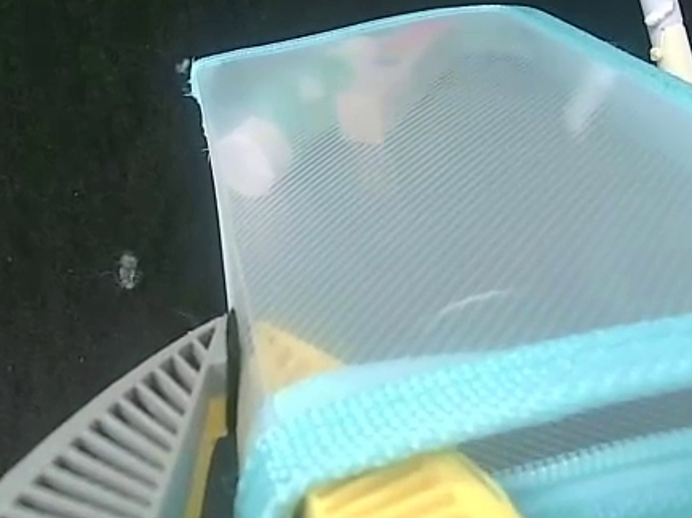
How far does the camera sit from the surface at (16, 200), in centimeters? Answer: Close to 27.8 centimeters.
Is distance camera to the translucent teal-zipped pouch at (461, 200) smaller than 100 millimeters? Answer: No
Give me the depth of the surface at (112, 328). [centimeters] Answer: Roughly 28.2 centimeters.
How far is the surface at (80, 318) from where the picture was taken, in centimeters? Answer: Somewhere near 28.1 centimeters.
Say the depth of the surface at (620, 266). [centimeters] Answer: About 14.9 centimeters.
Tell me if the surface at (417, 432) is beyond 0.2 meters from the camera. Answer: No
